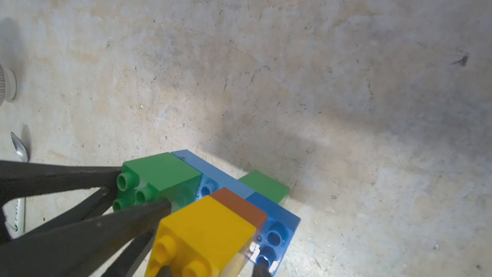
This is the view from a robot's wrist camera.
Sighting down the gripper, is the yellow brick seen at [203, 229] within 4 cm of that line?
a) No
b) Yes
b) Yes
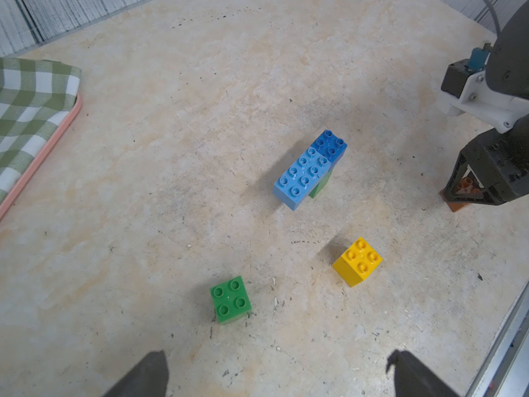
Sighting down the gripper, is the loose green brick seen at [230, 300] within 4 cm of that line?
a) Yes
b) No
b) No
